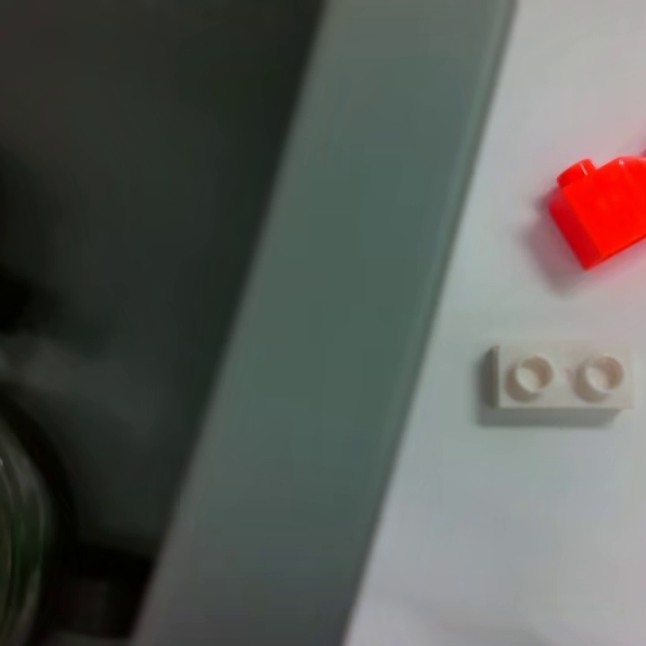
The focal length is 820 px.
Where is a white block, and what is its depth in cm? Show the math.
Pixel: (537, 376)
Opposite edges: (493, 376), (633, 376)
Size in pixels = 633 - 493 = 140 px
Actual size ≈ 3.2 cm
Depth = focal length * actual size / size in pixels = 820 * 3.2 / 140 = 18.7 cm
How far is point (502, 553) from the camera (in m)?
0.20
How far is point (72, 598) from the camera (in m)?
0.15
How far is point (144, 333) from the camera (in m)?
0.20
